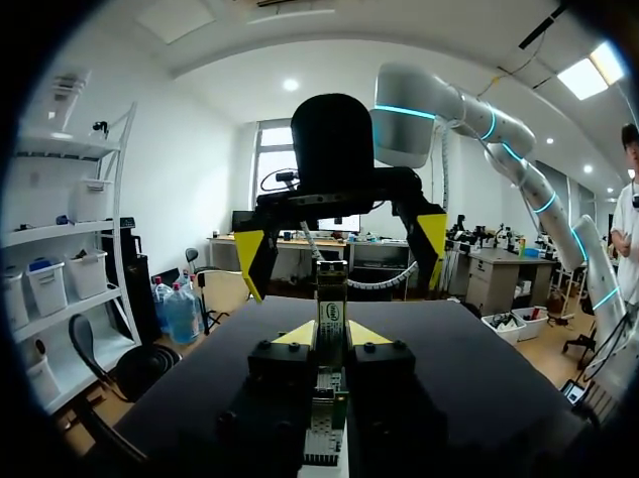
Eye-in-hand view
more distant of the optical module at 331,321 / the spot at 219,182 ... the spot at 219,182
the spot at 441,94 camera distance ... 9 inches
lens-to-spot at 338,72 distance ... 68 inches
